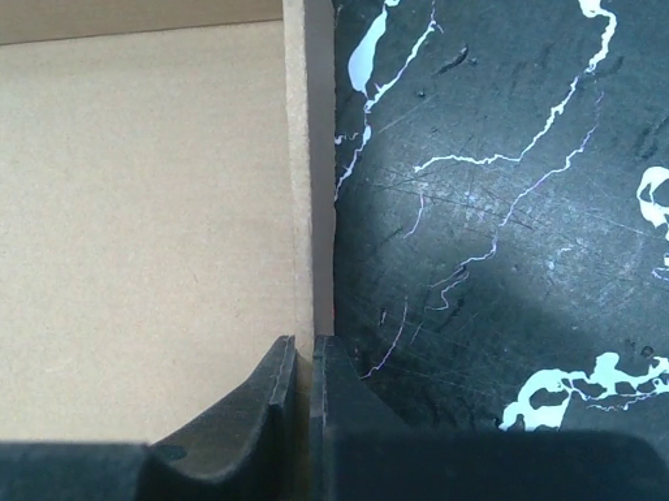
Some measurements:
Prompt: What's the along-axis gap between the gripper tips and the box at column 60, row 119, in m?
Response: 0.094m

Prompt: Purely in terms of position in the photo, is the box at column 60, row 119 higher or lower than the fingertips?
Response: Higher

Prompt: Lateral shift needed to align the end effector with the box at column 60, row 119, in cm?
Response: Left 9.0cm

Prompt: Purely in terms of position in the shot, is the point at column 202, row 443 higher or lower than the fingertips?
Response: Lower

